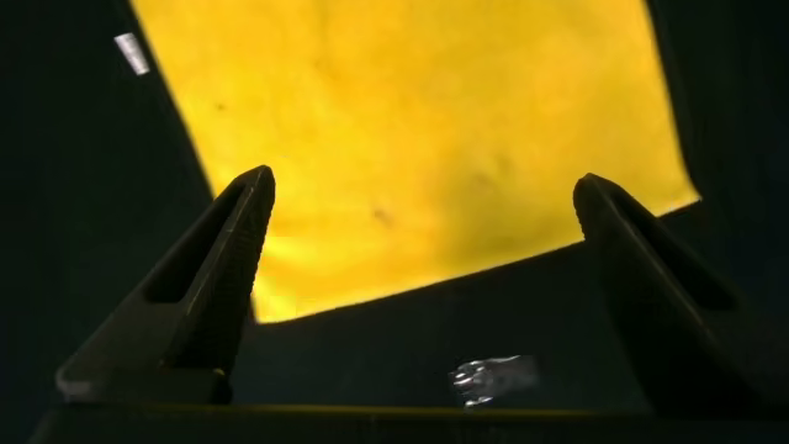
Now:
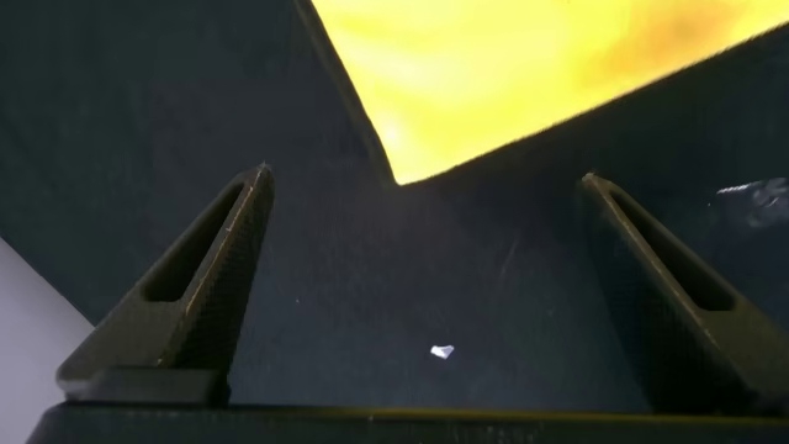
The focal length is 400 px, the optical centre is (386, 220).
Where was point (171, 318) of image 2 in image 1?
on the gripper
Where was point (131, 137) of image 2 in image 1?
[46, 245]
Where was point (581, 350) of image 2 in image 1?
out of view
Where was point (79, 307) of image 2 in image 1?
out of view
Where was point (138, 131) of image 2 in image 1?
[54, 241]
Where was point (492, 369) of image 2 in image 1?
out of view
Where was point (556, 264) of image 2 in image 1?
[376, 401]
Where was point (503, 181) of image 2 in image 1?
[339, 332]
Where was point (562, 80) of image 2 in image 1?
[381, 271]
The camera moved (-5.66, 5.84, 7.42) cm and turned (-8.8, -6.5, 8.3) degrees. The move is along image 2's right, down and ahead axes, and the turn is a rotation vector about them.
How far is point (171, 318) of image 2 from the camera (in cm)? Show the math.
Match in image 1: it moves with the camera, so can't triangulate
Estimated depth ≈ 7.2 cm
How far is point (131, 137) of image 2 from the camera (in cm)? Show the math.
Match in image 1: (46, 245)
Lens distortion: small
Corrected for the turn = (46, 245) rotated by (8.8, 6.5, -8.3) degrees = (121, 226)
Parallax in y = 226 - 137 = 89 px
Pixels from centre = 226 - 220 = 6 px
Depth = (focal length · move down - pixels from centre · move ahead) / parallax = (400 · 5.84 - 6 · 7.42) / 89 = (2336 - 44.52) / 89 = 2291.48 / 89 = 25.7 cm
